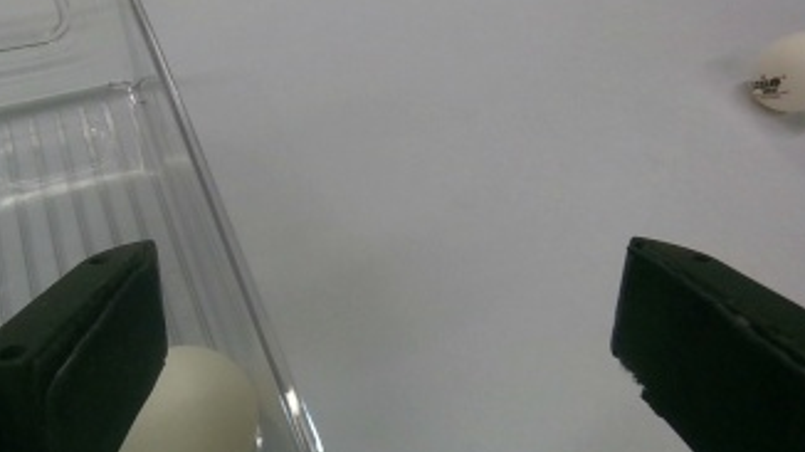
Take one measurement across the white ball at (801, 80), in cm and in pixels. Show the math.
Actual size ~ 3.7 cm
Endpoints: (801, 33), (801, 109)
Apparent size = 109 - 33 = 76 px
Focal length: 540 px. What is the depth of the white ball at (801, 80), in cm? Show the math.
Depth = focal length * actual size / apparent size = 540 * 3.7 / 76 = 26.3 cm
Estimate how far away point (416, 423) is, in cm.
17.5
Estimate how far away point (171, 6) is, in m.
0.27
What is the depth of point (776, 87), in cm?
26.7
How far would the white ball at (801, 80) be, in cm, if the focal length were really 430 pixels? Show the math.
Depth = focal length * actual size / apparent size = 430 * 3.7 / 76 = 20.9 cm
